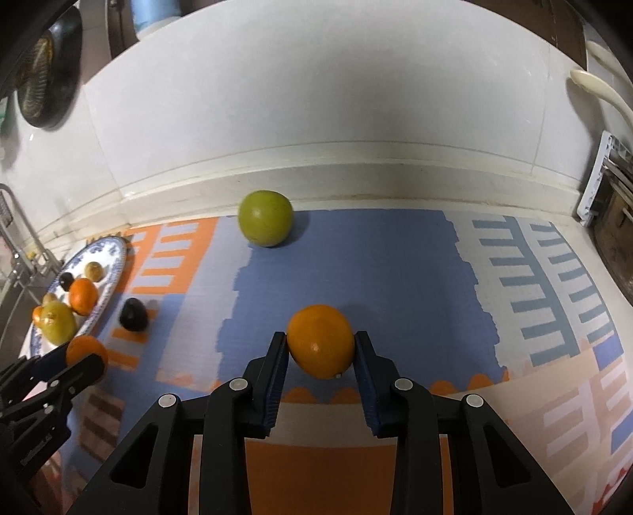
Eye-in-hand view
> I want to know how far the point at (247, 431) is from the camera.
Depth: 2.5 inches.
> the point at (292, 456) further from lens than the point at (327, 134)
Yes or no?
no
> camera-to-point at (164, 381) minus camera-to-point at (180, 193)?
Estimated -4.9 inches.
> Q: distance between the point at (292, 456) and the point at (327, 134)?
roughly 10.6 inches
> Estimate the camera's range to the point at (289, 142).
9.1 inches from the camera.
